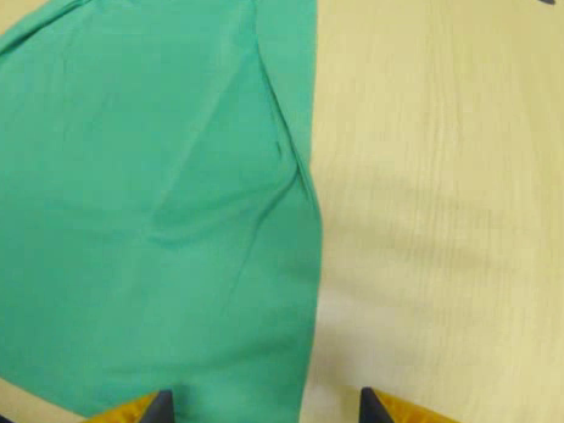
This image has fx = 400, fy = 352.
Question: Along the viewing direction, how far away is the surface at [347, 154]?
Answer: 21.4 cm

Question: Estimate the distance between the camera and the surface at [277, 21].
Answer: 26.9 cm

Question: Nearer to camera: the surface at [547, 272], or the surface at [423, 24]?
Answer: The surface at [547, 272]

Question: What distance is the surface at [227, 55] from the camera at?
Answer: 25.2 cm

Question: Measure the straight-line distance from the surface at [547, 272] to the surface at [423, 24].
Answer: 24.1 cm

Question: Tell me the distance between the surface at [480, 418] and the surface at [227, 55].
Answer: 29.2 cm

